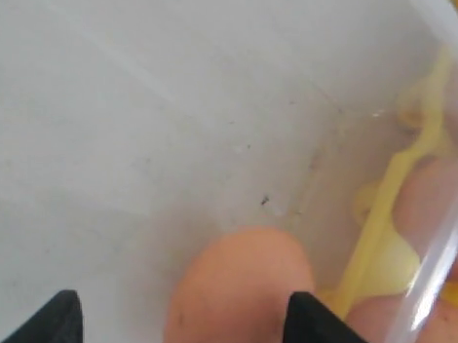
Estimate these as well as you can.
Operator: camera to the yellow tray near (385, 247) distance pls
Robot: Approx. 6.0 in
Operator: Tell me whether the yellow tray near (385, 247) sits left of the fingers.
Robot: No
